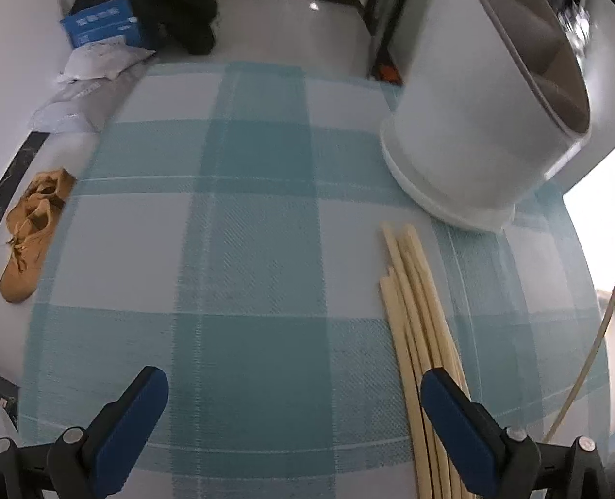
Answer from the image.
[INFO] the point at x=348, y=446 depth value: 11 cm
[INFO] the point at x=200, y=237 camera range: 15 cm
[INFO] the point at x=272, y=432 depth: 11 cm
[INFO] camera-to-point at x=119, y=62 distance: 69 cm
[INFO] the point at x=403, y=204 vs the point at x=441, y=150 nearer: The point at x=441, y=150
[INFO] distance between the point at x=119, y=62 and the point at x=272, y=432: 109 cm
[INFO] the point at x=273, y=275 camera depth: 14 cm
